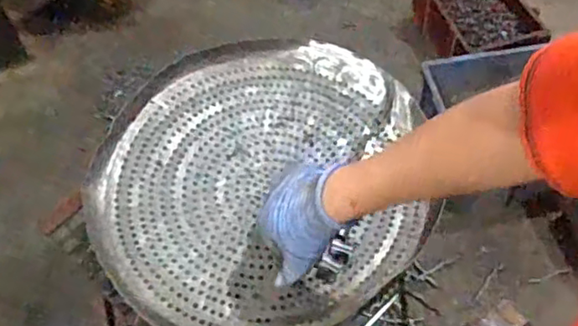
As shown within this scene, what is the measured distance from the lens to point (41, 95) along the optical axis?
1.708 metres

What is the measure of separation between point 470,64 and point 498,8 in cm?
28.0

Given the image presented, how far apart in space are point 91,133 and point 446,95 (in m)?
0.981

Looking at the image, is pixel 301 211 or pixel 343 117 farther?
pixel 343 117

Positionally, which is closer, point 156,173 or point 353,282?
point 353,282

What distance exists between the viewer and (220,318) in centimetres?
64.2

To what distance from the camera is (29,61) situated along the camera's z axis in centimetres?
184.7

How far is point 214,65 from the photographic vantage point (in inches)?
31.60

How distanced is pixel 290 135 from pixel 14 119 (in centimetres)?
118.2

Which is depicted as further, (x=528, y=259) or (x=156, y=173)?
(x=528, y=259)

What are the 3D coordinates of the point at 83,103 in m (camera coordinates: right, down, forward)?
(-0.561, -0.164, 1.744)

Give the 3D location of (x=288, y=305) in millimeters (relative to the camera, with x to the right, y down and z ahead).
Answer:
(0, 147, 646)

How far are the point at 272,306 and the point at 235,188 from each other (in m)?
0.152

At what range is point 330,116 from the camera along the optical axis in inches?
30.60

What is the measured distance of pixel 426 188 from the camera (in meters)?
0.482

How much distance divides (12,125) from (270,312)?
1.301m

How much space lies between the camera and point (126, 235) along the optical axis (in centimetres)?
69.3

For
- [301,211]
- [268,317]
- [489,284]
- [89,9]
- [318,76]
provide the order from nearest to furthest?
[301,211] → [268,317] → [318,76] → [489,284] → [89,9]

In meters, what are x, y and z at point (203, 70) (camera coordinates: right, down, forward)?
(-0.109, -0.118, 0.800)

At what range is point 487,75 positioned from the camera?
1482 millimetres

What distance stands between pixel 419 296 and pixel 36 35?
129.8cm

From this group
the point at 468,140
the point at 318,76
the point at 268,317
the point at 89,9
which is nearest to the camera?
the point at 468,140

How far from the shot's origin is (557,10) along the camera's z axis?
180.3 cm
